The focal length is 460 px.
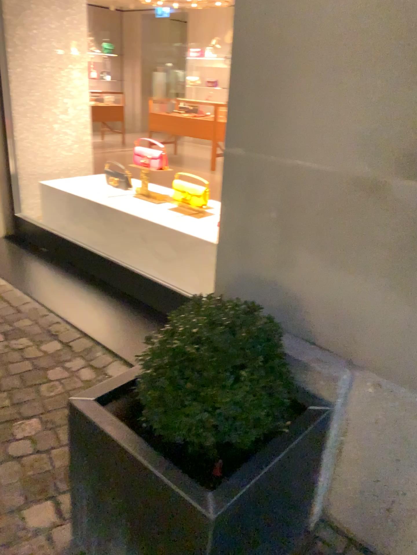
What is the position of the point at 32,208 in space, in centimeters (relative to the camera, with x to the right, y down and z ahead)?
(-142, -51, 375)

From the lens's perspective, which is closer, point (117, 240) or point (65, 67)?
point (117, 240)

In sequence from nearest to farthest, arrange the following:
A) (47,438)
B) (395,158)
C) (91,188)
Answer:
(395,158) < (47,438) < (91,188)

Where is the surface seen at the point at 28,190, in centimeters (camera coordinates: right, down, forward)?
(-143, -65, 369)

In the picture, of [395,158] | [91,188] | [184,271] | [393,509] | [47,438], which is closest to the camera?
[395,158]

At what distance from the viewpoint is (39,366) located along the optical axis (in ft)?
7.07

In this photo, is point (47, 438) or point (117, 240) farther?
point (117, 240)

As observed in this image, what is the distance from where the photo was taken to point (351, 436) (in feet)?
4.35

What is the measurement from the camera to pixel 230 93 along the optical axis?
1.35m

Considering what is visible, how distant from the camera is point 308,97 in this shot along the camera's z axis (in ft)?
3.91

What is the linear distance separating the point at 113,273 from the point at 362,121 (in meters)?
2.03

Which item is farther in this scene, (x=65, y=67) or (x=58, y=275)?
(x=65, y=67)

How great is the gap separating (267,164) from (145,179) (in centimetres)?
235

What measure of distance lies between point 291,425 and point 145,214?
199cm

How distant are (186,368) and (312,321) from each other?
453mm

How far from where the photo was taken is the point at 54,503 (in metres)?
1.47

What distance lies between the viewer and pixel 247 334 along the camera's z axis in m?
1.10

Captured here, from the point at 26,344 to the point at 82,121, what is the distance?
2.31 metres

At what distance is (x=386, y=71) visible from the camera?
41.5 inches

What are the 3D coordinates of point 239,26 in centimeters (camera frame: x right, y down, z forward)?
(9, -67, 127)

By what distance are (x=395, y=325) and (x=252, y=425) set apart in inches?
17.7

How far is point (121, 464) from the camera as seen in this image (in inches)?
41.9

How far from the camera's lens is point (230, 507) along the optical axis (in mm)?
938
